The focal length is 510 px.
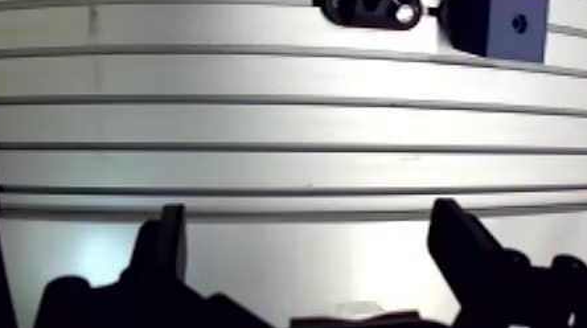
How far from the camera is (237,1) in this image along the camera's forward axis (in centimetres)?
47.5

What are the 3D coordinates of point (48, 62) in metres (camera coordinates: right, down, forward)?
(-0.242, -0.102, 0.457)

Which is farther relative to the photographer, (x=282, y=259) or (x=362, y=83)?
(x=282, y=259)

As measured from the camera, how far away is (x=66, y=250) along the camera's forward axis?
1.674ft

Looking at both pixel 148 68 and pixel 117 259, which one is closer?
pixel 148 68

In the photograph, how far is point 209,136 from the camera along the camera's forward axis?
1.675 feet

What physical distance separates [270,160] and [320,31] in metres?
0.14

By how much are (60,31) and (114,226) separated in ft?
0.69

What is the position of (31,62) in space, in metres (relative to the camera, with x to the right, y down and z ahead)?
(-0.261, -0.103, 0.453)

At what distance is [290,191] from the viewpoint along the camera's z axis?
1.791 feet

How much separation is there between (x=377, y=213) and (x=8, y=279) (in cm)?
43.5

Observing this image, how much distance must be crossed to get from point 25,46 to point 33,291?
28.1 centimetres

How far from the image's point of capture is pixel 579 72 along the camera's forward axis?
0.56m

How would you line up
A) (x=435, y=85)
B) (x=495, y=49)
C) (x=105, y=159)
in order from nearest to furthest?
(x=495, y=49) < (x=105, y=159) < (x=435, y=85)

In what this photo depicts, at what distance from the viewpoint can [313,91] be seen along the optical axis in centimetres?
51.3

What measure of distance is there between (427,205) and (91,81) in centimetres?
39.6

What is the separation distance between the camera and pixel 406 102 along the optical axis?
1.766 feet

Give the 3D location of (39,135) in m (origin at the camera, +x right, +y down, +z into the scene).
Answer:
(-0.262, -0.029, 0.479)

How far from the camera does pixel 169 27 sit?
46.8cm

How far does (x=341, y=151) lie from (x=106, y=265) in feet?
0.93

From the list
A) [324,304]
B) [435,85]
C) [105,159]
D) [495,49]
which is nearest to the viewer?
[495,49]

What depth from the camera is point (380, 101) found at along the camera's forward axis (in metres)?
0.53

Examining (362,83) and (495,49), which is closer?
(495,49)
